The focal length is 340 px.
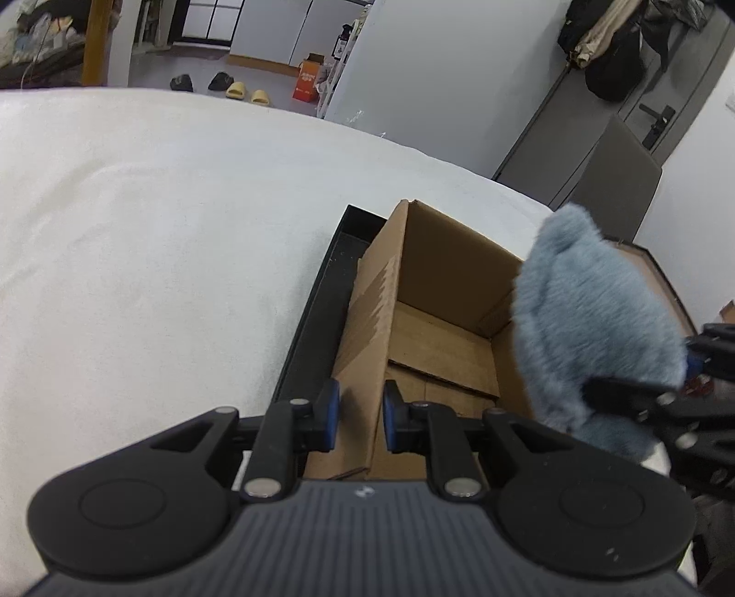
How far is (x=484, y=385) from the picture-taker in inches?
10.46

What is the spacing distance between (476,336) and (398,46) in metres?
1.43

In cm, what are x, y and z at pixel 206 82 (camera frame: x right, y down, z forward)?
(-93.9, -133.6, 155.7)

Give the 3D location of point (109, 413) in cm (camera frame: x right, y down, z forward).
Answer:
(-16.0, 6.7, 16.2)

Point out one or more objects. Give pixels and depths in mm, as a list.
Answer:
- white bed (161, 229): 265 mm
- black tray (317, 321): 261 mm
- plush toy (592, 321): 119 mm
- open cardboard box (441, 321): 297 mm

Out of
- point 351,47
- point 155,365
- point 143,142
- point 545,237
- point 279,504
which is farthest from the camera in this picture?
point 351,47

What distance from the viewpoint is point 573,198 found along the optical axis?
0.72 metres

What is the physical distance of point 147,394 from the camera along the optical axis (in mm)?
182

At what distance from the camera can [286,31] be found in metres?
1.79

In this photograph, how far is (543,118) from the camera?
1308 millimetres

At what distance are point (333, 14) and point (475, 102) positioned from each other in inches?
52.77

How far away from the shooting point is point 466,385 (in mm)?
258

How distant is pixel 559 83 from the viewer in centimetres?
118.7

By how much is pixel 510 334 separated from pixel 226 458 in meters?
0.26

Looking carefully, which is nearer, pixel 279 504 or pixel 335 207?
pixel 279 504

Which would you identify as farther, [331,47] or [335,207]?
[331,47]

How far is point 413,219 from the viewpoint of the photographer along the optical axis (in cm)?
23.3

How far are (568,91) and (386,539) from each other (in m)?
1.77
